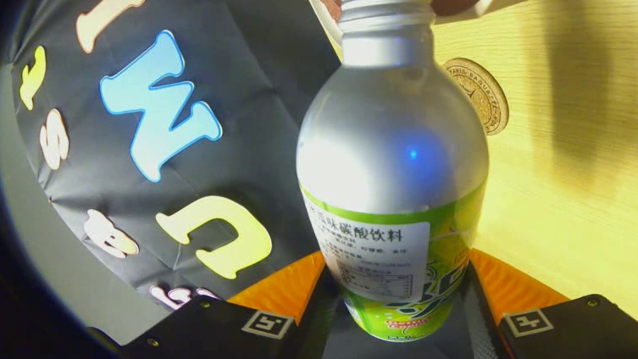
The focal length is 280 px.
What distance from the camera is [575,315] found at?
5.0cm

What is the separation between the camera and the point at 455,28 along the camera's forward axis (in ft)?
0.65

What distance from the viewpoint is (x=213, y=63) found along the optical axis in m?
0.60

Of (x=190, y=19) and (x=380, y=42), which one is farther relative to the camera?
(x=190, y=19)

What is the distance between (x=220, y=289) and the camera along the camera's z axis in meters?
0.85

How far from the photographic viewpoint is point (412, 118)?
0.216 ft

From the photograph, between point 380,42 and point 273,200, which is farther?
point 273,200

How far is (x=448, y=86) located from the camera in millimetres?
70

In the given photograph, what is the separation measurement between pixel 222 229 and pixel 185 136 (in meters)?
0.31

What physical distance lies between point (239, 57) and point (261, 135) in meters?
0.23

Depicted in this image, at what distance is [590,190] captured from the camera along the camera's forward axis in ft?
0.53

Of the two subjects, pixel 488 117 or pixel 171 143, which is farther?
pixel 171 143

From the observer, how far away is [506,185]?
293mm

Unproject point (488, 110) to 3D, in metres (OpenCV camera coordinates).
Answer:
(0.169, -0.078, 0.234)

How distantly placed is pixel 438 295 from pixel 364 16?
0.404 feet

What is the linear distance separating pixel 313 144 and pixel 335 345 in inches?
41.29

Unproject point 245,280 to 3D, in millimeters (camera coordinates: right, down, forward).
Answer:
(-262, 379, 839)
